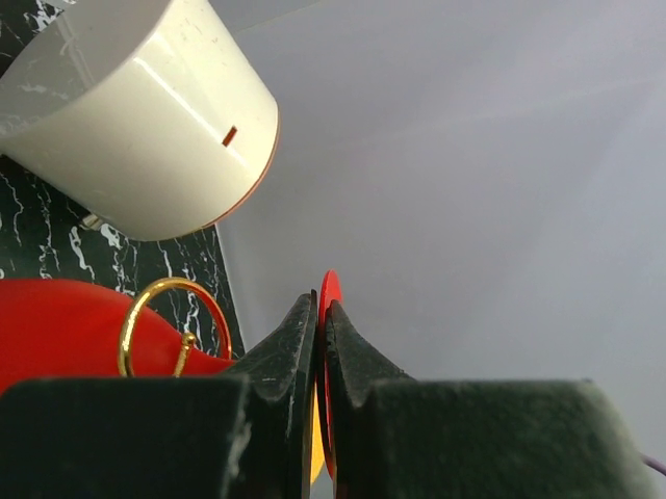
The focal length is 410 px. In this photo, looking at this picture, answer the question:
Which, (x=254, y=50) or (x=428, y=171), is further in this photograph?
(x=254, y=50)

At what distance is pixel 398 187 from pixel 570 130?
0.26 meters

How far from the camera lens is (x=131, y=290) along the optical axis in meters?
0.55

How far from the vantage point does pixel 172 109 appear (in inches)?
13.15

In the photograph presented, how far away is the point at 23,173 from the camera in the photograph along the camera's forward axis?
0.43 m

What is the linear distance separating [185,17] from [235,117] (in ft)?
0.30

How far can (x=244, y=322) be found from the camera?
79.4 cm

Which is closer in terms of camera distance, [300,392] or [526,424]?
[526,424]

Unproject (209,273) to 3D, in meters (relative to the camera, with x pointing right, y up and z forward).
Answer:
(-0.202, -0.038, 0.712)

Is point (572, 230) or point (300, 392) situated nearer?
point (300, 392)

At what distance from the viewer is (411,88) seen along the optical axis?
2.125 feet

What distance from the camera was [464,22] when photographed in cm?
60.6

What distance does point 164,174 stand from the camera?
1.200ft

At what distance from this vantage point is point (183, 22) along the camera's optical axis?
330 millimetres

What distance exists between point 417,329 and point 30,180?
58.4 centimetres

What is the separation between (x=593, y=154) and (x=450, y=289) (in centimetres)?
28.2

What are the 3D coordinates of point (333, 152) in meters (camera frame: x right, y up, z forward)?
(0.014, 0.173, 0.707)
